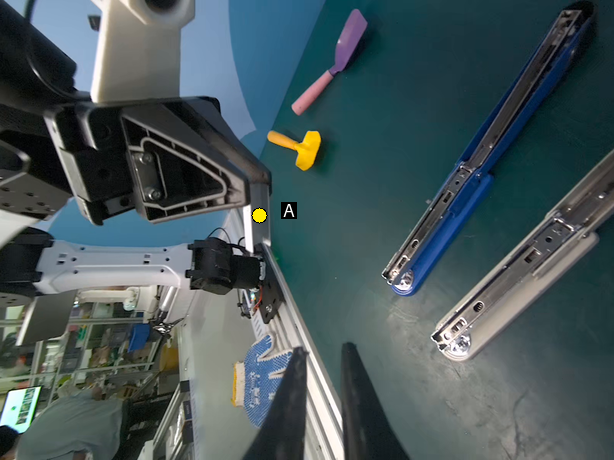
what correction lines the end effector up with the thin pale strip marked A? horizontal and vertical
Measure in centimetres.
3.0 centimeters left, 2.4 centimeters up
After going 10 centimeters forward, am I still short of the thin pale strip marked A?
no
